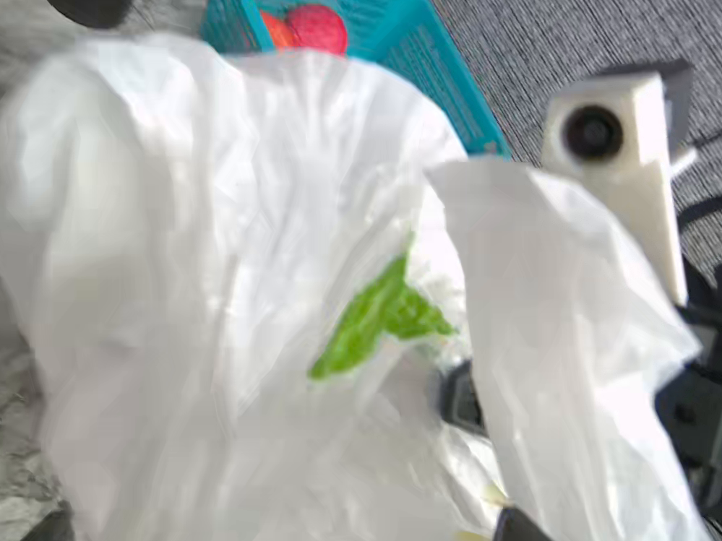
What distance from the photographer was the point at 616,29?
0.63 m

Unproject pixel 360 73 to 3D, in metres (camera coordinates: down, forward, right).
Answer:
(-0.051, 0.134, -0.001)

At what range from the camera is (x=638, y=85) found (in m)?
0.17

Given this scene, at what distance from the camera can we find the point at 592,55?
2.114ft

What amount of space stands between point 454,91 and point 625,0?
20.2 centimetres

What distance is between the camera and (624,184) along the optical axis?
182 mm

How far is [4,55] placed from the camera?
31.2 cm

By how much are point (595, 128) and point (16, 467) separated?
0.31 meters

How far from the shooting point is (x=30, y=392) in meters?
0.25

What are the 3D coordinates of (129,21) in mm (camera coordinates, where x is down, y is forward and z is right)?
(-216, 411, -213)

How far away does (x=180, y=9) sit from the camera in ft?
1.52

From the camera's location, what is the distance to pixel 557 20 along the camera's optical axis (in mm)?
653

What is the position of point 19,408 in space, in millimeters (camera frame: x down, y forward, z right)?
(74, 246, -193)

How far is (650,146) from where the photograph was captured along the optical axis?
0.580 feet
